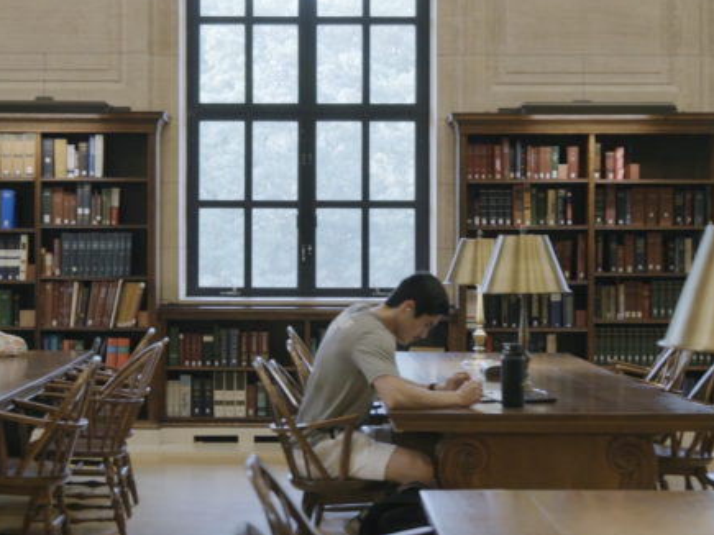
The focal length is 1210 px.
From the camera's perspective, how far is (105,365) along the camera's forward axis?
306 inches

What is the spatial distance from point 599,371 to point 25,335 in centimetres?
408

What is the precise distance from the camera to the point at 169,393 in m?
8.11

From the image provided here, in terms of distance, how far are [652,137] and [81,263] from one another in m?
3.98

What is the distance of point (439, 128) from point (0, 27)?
10.2 ft

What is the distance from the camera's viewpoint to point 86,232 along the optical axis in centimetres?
808

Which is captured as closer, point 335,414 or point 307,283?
point 335,414

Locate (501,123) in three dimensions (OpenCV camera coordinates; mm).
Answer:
(943, -939, 7934)

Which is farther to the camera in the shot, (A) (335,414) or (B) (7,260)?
(B) (7,260)

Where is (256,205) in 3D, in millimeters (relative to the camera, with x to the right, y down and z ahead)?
(-718, -441, 8672)

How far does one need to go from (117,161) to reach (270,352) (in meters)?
1.68

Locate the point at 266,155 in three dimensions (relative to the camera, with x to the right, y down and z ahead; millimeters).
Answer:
(-649, -808, 8682)

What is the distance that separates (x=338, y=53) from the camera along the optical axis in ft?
28.6

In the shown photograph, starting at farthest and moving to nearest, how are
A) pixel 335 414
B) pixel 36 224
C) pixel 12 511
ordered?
pixel 36 224
pixel 12 511
pixel 335 414

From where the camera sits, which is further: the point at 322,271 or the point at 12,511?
the point at 322,271

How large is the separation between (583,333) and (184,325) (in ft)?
8.82

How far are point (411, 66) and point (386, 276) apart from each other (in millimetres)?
1527

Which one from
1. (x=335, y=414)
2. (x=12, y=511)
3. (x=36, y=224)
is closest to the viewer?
(x=335, y=414)

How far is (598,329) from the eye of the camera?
26.8 feet

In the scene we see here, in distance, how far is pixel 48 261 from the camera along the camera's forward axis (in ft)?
26.2

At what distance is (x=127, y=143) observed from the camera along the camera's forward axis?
8294 millimetres

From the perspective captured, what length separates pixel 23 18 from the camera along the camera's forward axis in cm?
822

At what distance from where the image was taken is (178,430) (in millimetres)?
8044
